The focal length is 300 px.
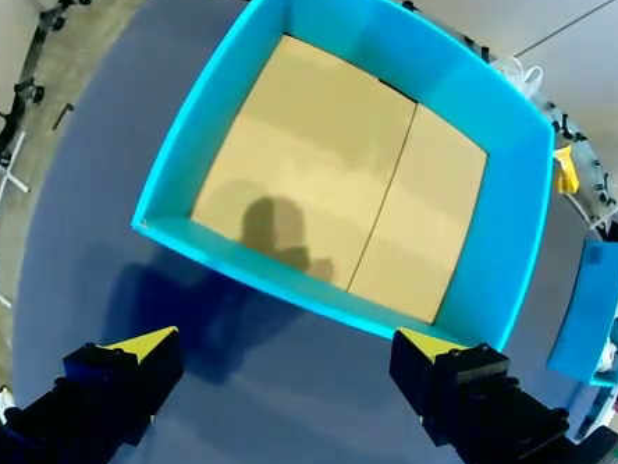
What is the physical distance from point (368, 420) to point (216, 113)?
456mm

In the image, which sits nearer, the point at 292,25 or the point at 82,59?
the point at 292,25

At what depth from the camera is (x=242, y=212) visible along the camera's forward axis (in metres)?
0.336

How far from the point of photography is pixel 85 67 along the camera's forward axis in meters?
0.937

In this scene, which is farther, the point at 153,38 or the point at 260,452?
the point at 260,452

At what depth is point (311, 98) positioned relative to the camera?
13.59 inches

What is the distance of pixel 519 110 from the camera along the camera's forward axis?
26.5cm

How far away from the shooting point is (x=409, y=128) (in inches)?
14.53

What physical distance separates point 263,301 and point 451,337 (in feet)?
0.785

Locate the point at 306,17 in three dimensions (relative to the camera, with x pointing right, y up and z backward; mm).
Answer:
(2, 258, -288)

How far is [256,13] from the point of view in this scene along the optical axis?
212 mm

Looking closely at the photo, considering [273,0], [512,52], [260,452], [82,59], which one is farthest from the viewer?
[512,52]

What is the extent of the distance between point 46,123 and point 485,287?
1659 mm

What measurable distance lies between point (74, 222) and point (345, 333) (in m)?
0.393

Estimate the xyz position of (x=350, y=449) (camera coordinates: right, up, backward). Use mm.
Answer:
(72, -347, -374)

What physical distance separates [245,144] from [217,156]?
0.037 m

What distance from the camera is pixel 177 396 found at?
13.05 inches

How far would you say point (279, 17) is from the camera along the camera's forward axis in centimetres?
27.7

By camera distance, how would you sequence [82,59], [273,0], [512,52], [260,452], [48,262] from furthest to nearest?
1. [512,52]
2. [82,59]
3. [260,452]
4. [48,262]
5. [273,0]

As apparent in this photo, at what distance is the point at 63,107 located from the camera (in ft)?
3.014

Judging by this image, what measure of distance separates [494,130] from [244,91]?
1.105 feet

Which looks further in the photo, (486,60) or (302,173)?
(486,60)

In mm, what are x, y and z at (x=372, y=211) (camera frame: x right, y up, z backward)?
(79, 26, -363)
